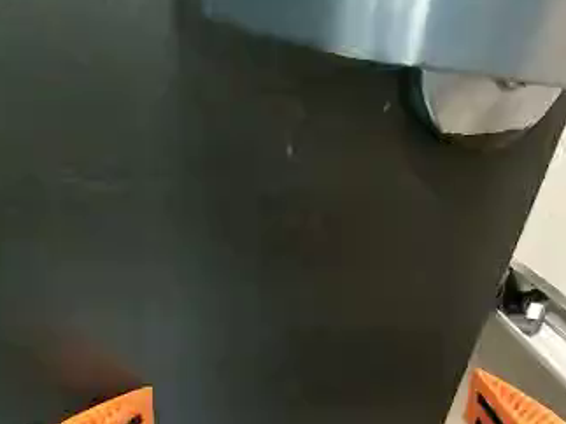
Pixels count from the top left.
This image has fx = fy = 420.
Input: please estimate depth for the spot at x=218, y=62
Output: about 0.15 metres
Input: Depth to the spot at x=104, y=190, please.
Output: about 0.15 metres
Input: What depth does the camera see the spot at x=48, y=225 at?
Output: about 0.15 metres
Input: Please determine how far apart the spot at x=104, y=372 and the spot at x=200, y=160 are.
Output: about 0.09 metres
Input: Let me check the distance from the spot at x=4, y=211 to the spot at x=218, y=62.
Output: about 0.09 metres
